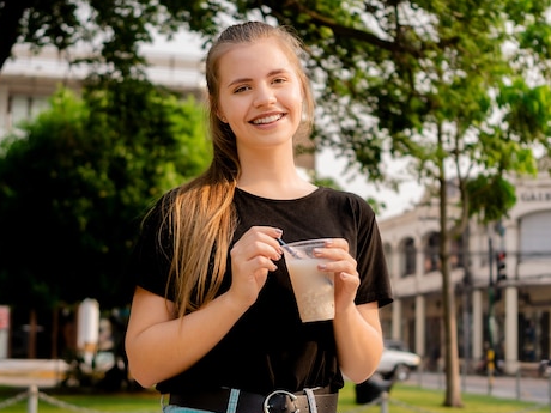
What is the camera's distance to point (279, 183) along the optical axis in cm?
257

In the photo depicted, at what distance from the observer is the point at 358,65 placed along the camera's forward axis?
14.5 meters

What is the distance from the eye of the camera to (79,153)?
23358 millimetres

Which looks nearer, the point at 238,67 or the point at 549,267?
the point at 238,67

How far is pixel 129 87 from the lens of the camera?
17.5 m

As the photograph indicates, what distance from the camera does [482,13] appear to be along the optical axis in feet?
41.4

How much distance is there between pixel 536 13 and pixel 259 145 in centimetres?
1131

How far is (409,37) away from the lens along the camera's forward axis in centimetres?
1354

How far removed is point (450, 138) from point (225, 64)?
1850 centimetres

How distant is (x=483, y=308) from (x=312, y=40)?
39.7 metres

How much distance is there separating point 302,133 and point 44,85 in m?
42.5

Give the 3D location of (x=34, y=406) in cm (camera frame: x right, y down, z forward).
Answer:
(-278, 231, 1161)

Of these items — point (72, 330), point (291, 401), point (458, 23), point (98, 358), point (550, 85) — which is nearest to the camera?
point (291, 401)

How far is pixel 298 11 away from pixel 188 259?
36.4ft

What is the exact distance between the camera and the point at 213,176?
2.58m

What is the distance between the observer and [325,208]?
8.28 feet

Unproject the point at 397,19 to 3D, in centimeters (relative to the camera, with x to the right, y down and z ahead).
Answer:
(161, -247, 1340)

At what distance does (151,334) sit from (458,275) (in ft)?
173

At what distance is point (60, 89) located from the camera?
27260 millimetres

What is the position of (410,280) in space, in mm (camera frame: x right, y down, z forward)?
(8253, 4549, 61953)

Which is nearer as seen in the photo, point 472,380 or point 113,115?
point 113,115

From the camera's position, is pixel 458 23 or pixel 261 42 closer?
pixel 261 42

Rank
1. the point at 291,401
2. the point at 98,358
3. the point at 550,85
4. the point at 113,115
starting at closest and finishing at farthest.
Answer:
1. the point at 291,401
2. the point at 550,85
3. the point at 113,115
4. the point at 98,358
